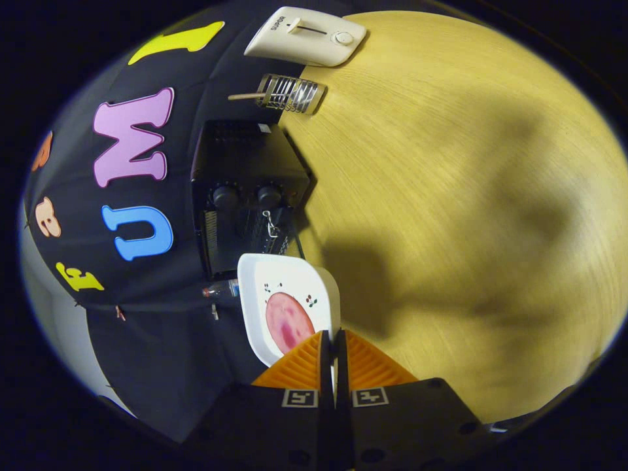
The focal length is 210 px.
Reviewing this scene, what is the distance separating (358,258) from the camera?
0.934 feet

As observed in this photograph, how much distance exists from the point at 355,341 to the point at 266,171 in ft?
0.85

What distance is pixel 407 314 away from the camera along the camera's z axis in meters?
0.22

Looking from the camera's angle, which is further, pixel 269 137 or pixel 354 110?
pixel 269 137

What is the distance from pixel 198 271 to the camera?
3.172ft

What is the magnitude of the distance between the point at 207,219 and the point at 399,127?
0.972 feet

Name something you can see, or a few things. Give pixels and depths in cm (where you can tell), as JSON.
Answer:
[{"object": "small wire basket", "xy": [290, 93]}, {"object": "toaster oven", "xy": [247, 189], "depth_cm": 28.2}, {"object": "white plate", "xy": [286, 287]}, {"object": "white toaster", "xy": [307, 36]}]

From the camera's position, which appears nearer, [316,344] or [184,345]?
[316,344]

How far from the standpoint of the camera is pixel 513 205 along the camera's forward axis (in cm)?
11.2

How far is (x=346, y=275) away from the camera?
31.6 centimetres

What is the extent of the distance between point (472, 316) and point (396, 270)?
10.9cm

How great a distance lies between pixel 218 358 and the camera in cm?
68.5

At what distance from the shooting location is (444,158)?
15.9 cm

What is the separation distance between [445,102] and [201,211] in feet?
1.11

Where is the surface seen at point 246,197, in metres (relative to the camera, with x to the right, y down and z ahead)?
(-0.097, -0.063, 0.293)

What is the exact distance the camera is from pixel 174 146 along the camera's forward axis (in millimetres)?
495

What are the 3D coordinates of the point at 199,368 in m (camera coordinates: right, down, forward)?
(-0.497, 0.613, 0.620)
